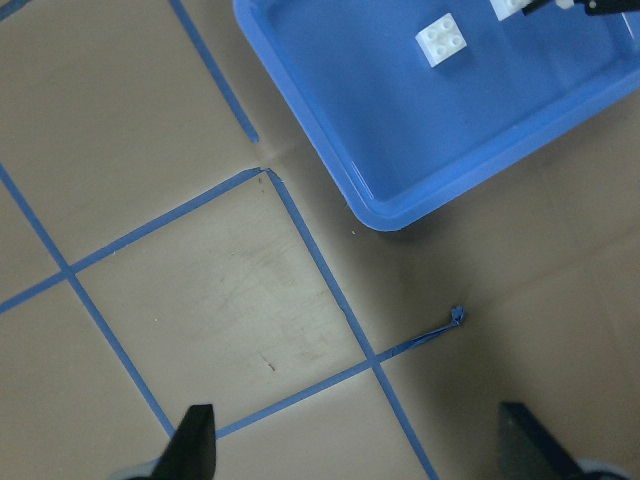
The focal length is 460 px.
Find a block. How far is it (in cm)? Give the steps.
Pixel: (441, 40)
Edge pixels: (431, 24), (450, 55)
Size in pixels = √((450 − 431)² + (55 − 24)²) = 36 px
Actual size ≈ 3.3 cm
Distance = focal length × actual size / size in pixels = 460 × 3.3 / 36 = 42.2 cm
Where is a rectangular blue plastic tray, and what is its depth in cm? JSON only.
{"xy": [407, 134], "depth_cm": 45.6}
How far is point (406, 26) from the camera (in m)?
0.43
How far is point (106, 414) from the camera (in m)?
0.52
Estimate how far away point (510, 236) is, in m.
0.48
